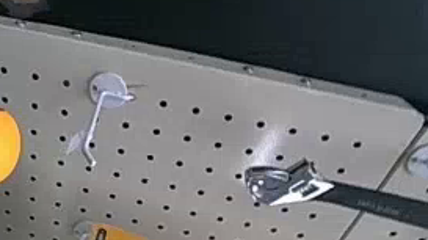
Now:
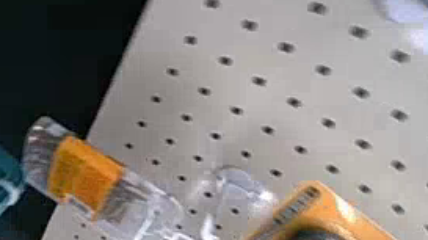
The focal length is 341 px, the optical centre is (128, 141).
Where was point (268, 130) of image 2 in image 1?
[86, 190]
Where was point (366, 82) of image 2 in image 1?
[119, 145]
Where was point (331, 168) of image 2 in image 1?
[138, 201]
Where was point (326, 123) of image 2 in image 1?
[115, 175]
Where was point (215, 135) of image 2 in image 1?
[57, 204]
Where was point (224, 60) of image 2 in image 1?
[33, 156]
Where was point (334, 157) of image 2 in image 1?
[135, 194]
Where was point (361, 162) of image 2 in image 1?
[151, 192]
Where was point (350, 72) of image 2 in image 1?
[107, 142]
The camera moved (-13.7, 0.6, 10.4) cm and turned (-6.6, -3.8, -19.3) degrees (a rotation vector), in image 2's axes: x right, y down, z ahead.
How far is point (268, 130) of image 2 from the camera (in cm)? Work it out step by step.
Same point in image 1: (86, 190)
Lens distortion: small
Corrected for the turn = (86, 190) rotated by (6.6, 3.8, 19.3) degrees = (102, 138)
Parallax in x = 102 - 268 = -166 px
Pixels from centre = 102 - 128 = -26 px
Depth = (focal length · move right - pixels from centre · move ahead) / parallax = (341 · (-13.7) - (-26) · 10.4) / (-166) = (-4671.7 - (-270.4)) / (-166) = -4401.3 / (-166) = 26.5 cm
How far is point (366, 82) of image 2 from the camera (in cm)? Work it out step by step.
Same point in image 1: (119, 145)
Lens distortion: small
Corrected for the turn = (119, 145) rotated by (6.6, 3.8, 19.3) degrees = (147, 107)
Parallax in x = 147 - 366 = -219 px
Pixels from centre = 147 - 128 = 19 px
Depth = (focal length · move right - pixels from centre · move ahead) / parallax = (341 · (-13.7) - 19 · 10.4) / (-219) = (-4671.7 - 197.6) / (-219) = -4869.3 / (-219) = 22.2 cm
